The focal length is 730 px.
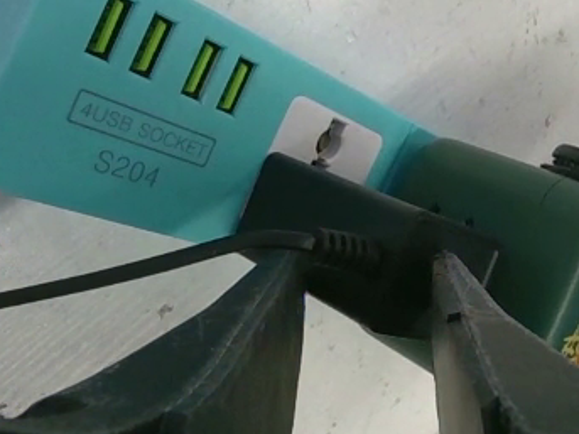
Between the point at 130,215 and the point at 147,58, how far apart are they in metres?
0.033

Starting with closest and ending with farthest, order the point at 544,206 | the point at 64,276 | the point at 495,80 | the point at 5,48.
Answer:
the point at 5,48
the point at 544,206
the point at 64,276
the point at 495,80

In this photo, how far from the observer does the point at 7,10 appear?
135 mm

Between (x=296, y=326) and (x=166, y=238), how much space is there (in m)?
0.076

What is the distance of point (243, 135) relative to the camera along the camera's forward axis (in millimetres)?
166

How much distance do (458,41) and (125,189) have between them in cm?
13.6

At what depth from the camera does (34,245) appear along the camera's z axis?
183 millimetres

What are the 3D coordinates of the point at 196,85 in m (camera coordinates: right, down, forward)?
(-0.019, -0.027, 0.154)

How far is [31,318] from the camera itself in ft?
0.624

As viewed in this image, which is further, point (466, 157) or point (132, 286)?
point (132, 286)

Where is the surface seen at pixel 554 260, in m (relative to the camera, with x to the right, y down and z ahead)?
(0.059, 0.010, 0.157)

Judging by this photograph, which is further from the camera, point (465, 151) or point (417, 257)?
point (465, 151)

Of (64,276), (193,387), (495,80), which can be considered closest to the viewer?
(193,387)

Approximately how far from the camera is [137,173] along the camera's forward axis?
0.155m

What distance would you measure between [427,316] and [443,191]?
40 mm

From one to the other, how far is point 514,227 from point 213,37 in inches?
3.10

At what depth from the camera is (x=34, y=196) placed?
0.475ft

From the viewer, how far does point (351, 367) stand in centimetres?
26.9

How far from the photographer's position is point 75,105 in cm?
14.2

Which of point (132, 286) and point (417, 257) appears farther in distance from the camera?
point (132, 286)

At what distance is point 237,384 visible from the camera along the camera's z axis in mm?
88

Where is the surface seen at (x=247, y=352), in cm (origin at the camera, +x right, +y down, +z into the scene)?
(-0.5, 1.7, 9.5)

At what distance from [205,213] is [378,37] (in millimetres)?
88
